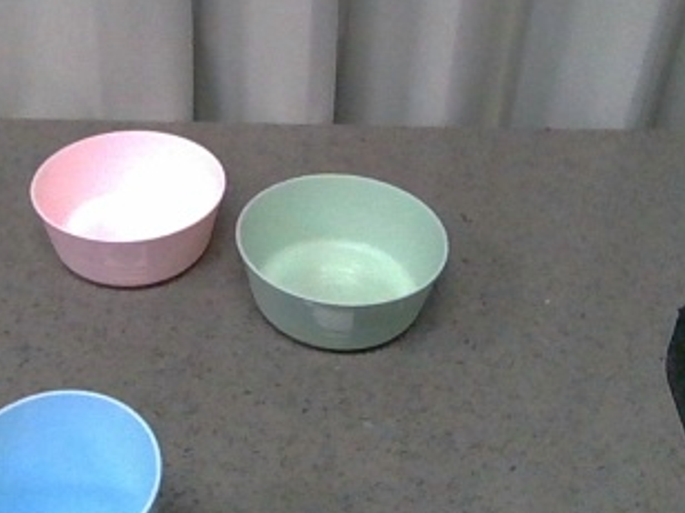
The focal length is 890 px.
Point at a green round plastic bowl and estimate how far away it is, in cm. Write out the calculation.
Pixel: (343, 254)
Edges: (245, 262), (445, 262)
Span in pixels = 445 - 245 = 200 px
Physical span ≈ 11.4 cm
Distance = focal length · physical span / span in pixels = 890 · 11.4 / 200 = 50.7 cm
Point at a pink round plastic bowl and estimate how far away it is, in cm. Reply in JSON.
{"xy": [127, 198], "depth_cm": 60.1}
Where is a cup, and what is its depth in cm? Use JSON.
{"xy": [52, 485], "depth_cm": 37.0}
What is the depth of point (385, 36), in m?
0.70
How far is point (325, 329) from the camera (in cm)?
47.0
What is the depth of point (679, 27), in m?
0.69
